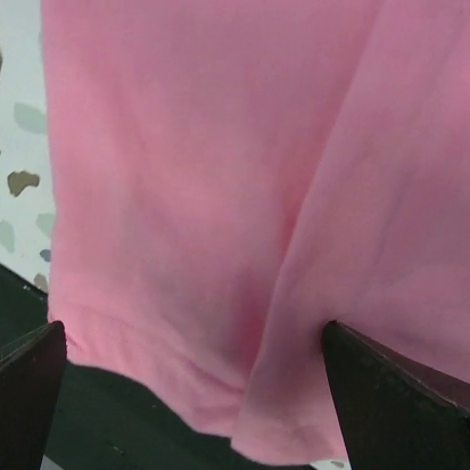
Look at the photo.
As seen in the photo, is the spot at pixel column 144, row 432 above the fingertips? No.
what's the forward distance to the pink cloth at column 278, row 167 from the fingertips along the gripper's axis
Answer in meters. 0.031 metres.
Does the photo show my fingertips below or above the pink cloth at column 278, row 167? Below.
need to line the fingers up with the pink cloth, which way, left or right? Right.
